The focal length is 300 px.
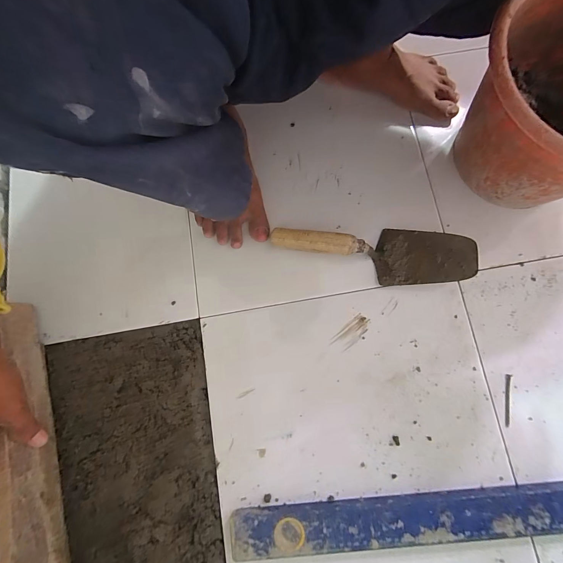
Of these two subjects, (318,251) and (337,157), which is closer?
(318,251)

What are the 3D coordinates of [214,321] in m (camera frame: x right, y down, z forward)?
(-0.101, 0.060, 0.462)

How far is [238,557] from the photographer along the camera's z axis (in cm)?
38.7

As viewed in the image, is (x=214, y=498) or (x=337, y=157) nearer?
(x=214, y=498)

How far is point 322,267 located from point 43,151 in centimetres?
37.6

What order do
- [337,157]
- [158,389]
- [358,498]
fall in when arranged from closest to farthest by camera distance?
[358,498] < [158,389] < [337,157]

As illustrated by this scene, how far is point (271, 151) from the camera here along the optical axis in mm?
500

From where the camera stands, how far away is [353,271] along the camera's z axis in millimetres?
460

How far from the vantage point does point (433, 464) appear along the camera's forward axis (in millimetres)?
402

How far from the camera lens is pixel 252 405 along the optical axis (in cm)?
43.7

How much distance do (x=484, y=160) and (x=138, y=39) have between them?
1.430ft

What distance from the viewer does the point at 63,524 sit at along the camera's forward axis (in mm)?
400

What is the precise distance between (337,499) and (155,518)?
243mm

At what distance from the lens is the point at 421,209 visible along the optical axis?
46.8 cm

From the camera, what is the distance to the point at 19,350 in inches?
17.03

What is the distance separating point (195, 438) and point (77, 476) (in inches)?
6.61

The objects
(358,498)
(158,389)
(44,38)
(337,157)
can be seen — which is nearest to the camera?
(44,38)

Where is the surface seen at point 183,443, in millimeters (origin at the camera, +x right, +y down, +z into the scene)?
(-136, 228, 434)

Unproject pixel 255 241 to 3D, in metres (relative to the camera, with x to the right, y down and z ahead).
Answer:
(-0.039, -0.066, 0.481)

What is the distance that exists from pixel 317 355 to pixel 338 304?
0.272 ft

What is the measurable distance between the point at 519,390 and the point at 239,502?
42.2 cm

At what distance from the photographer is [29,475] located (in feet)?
1.28
